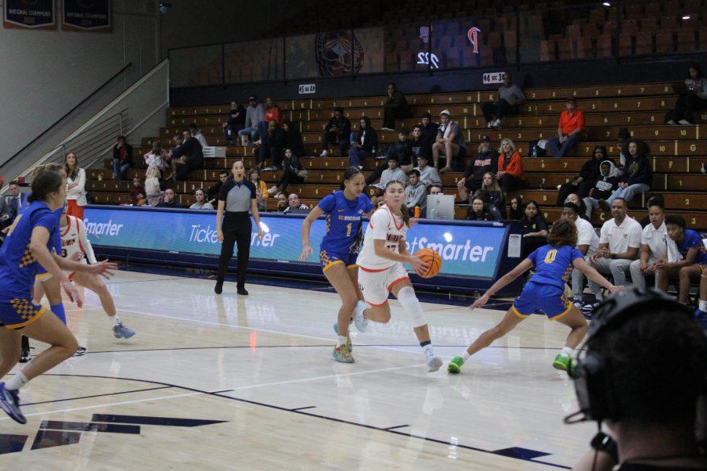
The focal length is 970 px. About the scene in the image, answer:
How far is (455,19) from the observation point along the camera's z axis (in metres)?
21.0

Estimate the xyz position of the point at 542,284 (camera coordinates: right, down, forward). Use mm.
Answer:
(1639, 425, 8437)

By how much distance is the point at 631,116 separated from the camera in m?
18.4

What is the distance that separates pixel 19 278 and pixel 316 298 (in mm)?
8141

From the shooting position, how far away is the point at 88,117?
2871 centimetres

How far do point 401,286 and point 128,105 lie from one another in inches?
839

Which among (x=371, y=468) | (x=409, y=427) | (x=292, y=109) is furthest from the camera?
(x=292, y=109)

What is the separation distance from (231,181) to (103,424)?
26.3ft

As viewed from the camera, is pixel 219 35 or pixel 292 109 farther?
pixel 219 35

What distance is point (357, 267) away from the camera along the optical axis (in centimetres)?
938

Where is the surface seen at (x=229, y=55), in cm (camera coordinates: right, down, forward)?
(-335, -486, 2602)

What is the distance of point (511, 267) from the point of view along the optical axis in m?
14.1

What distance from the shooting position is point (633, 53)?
18587 mm

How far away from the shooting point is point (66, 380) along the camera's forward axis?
8.11 m

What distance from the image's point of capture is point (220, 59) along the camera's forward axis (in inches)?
1036

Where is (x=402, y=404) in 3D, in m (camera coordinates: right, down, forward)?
(0.37, 1.28, 7.34)

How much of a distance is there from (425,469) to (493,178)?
438 inches

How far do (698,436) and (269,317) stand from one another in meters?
10.5

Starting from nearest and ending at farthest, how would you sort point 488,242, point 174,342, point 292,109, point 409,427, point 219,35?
1. point 409,427
2. point 174,342
3. point 488,242
4. point 292,109
5. point 219,35

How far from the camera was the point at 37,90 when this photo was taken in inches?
1109

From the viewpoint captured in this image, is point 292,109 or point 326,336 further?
point 292,109

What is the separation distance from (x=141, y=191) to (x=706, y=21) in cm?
1325

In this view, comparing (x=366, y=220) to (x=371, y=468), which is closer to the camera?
(x=371, y=468)
